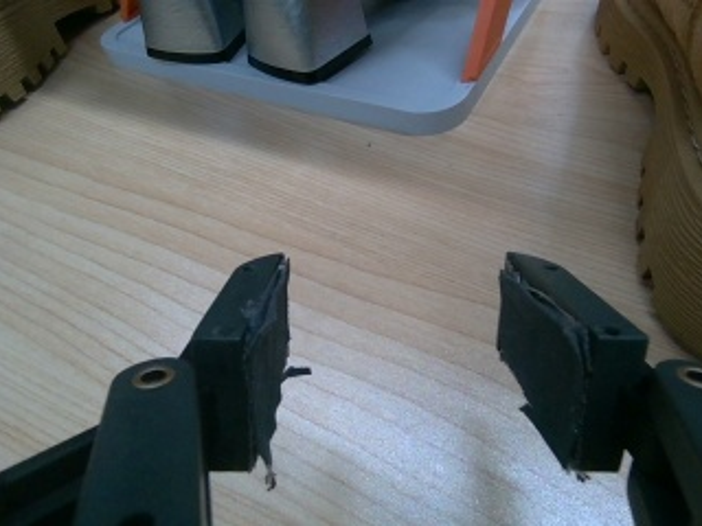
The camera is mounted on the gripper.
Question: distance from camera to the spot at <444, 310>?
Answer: 16.1cm

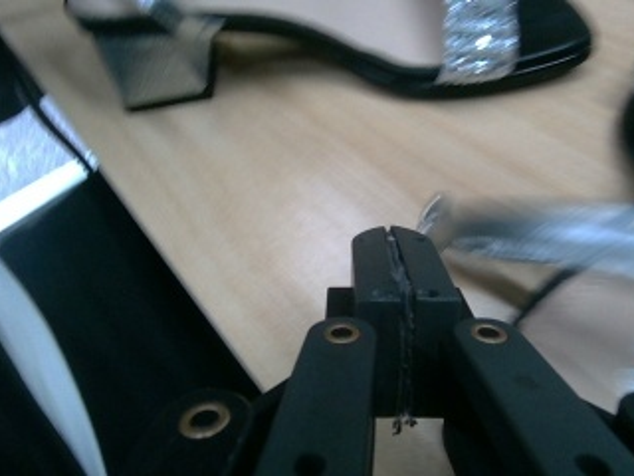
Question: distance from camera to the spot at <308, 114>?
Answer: 21.1cm

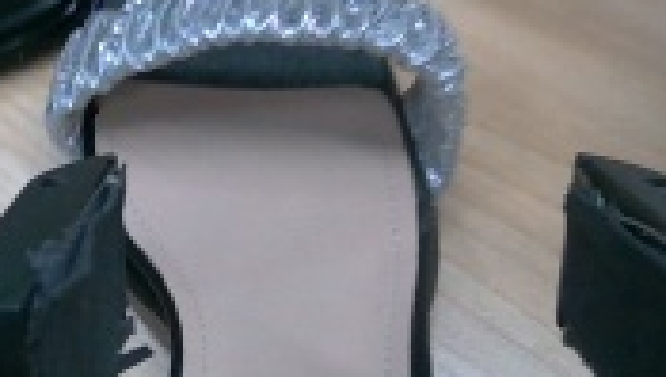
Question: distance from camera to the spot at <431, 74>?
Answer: 17.8cm

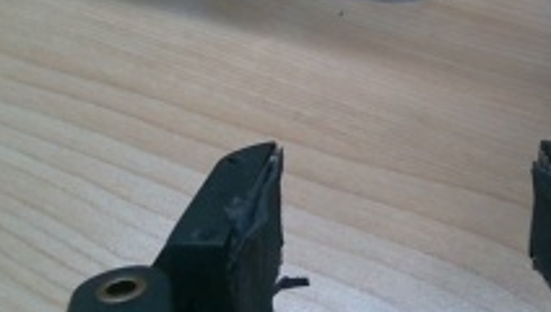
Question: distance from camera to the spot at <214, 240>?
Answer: 7.2cm

